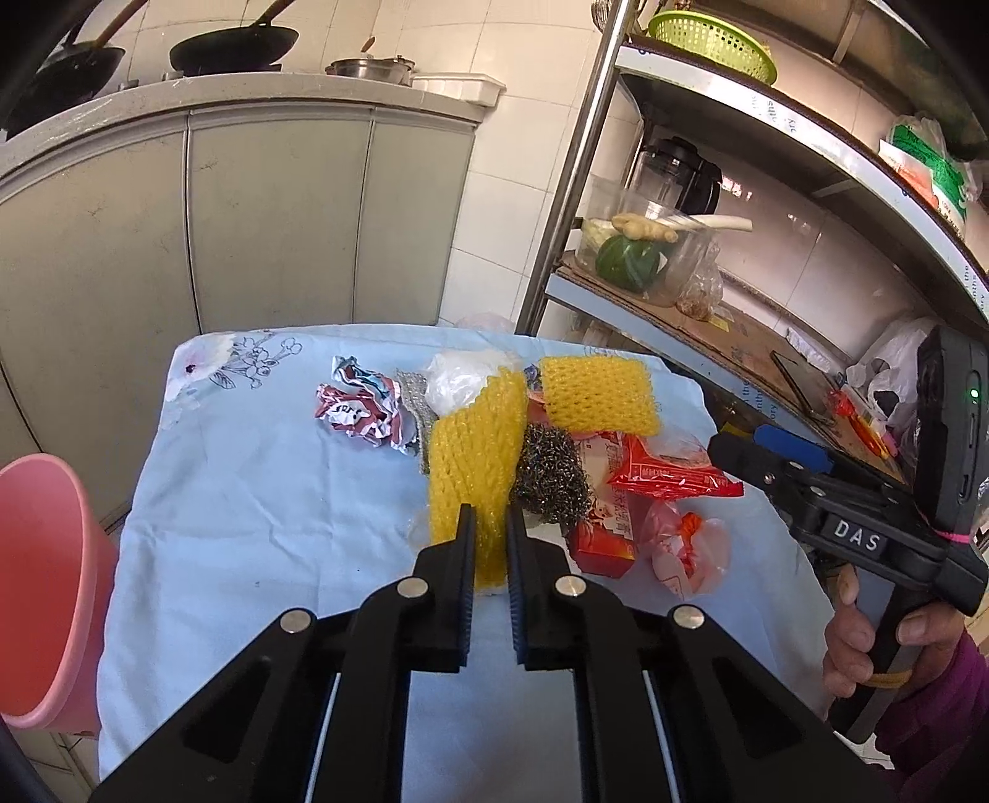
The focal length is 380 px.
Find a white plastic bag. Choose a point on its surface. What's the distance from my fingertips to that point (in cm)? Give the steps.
Where the fingertips would meet: at (491, 519), depth: about 13.1 cm
White plastic bag: at (455, 375), depth: about 20.6 cm
Forward = object depth - fingertip depth = 20.6 - 13.1 = 7.5 cm
Right of the fingertips: about -2.0 cm
Down from the fingertips: about -5.9 cm
Total distance = sqrt(forward^2 + right^2 + down^2) = sqrt(7.5^2 + (-2.0)^2 + (-5.9)^2) = 9.7 cm
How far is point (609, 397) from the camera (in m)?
0.24
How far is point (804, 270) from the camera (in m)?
0.59
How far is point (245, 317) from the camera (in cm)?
61.0
